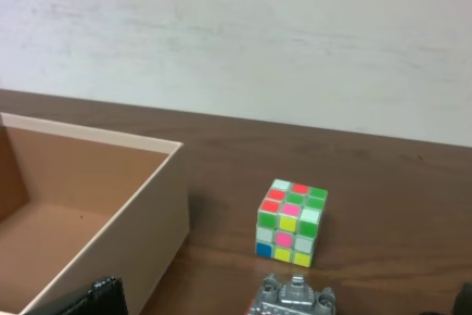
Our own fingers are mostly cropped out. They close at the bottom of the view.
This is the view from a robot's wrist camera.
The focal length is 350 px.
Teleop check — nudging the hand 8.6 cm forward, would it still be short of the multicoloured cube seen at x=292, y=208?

yes

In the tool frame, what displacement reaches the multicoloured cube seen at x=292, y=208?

0.5 cm right; 8.4 cm down; 20.8 cm forward

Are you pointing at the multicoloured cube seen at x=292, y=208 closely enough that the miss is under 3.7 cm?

no

